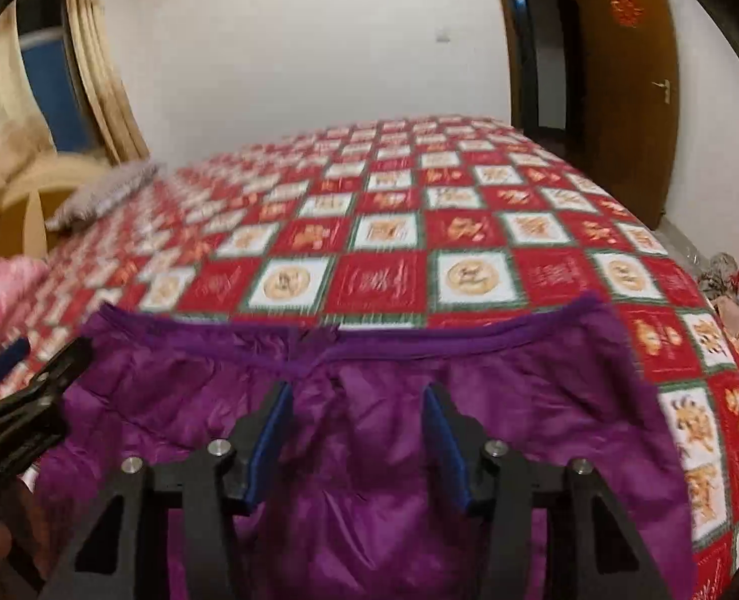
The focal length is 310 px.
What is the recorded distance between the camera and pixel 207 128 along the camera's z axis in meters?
1.709

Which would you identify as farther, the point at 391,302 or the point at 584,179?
the point at 584,179

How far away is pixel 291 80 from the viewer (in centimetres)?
155.6

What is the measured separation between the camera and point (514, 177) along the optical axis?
471mm

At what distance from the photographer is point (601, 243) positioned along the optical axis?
1.001 feet

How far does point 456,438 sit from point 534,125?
4.144 m

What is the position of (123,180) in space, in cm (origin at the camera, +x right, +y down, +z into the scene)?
(-113.6, -58.0, 102.1)

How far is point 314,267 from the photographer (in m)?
0.341

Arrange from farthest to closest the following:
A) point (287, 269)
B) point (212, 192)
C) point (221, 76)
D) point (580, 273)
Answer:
1. point (221, 76)
2. point (212, 192)
3. point (287, 269)
4. point (580, 273)

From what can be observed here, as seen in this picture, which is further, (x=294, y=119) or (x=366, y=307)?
(x=294, y=119)

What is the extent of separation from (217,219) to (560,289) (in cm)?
54.8

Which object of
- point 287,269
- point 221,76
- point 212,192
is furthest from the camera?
point 221,76

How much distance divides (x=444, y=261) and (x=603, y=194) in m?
0.393

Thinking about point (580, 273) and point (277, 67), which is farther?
point (277, 67)

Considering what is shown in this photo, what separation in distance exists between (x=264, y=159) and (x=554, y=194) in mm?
793

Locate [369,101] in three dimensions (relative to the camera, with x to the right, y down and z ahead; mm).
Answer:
(14, -1274, 1686)

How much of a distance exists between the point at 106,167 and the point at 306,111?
4.304ft

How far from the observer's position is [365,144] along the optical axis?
770mm

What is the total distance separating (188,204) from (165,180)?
0.672 meters

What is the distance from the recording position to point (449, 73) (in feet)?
5.050

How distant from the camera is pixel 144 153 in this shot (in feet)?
4.485

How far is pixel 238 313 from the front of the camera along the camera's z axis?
0.301 m

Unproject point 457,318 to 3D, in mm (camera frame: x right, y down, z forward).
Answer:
(77, 16, 260)
